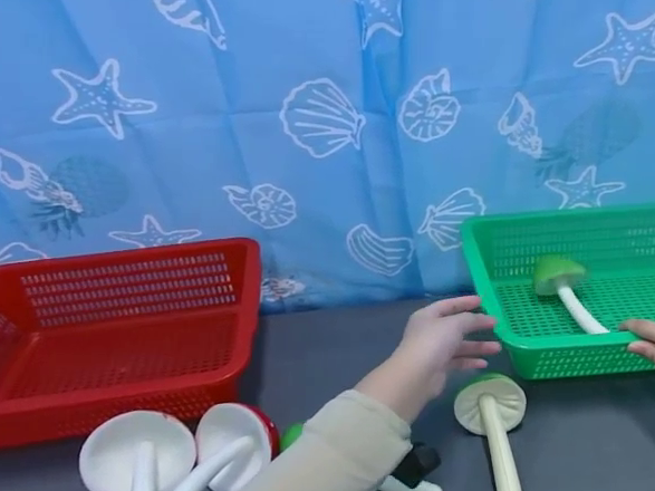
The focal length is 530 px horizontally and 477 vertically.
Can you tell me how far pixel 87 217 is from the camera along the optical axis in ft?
2.328

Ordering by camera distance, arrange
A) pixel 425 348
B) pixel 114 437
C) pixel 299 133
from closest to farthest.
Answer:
pixel 425 348
pixel 114 437
pixel 299 133

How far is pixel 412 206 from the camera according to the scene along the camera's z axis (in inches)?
26.37

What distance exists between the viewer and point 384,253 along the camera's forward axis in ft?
2.208

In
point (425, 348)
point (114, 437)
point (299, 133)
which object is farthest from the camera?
point (299, 133)

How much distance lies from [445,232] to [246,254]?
263 mm

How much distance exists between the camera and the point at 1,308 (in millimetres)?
748

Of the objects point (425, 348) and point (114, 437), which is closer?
point (425, 348)

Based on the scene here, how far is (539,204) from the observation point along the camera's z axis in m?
0.684

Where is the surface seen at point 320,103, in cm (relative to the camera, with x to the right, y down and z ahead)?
(-0.7, -16.9, 57.5)

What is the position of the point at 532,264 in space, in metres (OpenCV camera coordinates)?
(0.288, 0.030, 0.714)

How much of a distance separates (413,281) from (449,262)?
63 millimetres

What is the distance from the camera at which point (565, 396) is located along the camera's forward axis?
544 millimetres

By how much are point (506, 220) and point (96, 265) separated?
556 mm

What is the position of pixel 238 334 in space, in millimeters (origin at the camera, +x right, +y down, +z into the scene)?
(-90, 103, 566)

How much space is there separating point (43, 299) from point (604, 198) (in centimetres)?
76.7

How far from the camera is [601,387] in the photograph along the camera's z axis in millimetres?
547

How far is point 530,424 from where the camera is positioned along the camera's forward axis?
522mm

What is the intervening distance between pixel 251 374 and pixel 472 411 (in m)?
0.273

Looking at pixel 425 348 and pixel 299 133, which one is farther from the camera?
pixel 299 133

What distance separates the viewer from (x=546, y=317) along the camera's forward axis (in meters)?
0.640

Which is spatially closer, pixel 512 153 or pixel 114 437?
pixel 114 437

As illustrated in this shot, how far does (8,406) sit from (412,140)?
0.505 metres
